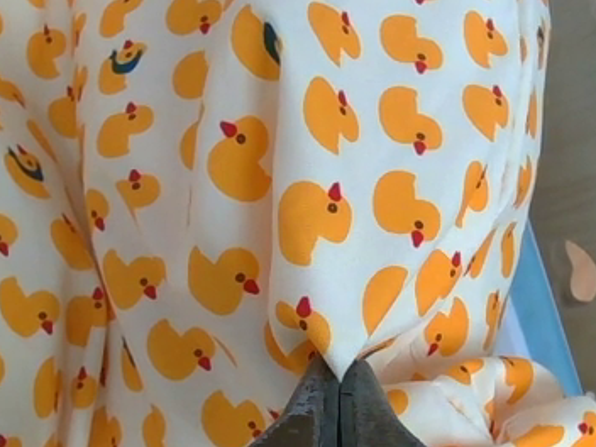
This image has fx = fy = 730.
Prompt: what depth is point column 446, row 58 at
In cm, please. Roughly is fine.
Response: Around 17 cm.

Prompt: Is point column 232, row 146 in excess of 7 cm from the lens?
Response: Yep.

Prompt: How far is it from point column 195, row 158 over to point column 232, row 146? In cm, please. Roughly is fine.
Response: Around 1 cm.

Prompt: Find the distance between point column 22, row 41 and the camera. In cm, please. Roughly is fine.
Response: Around 24 cm.

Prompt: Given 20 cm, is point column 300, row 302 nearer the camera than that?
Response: Yep.

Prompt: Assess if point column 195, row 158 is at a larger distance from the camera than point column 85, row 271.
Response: Nope.

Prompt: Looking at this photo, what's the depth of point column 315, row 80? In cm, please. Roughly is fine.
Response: Around 15 cm.

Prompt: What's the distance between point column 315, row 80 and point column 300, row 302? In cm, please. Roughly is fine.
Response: Around 5 cm.

